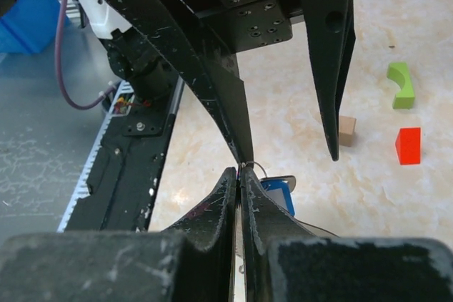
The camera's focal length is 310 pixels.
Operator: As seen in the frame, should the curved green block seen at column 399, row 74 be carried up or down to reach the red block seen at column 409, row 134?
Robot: down
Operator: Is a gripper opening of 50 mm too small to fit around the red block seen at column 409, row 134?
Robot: no
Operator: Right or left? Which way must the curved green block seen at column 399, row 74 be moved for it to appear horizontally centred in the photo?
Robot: left
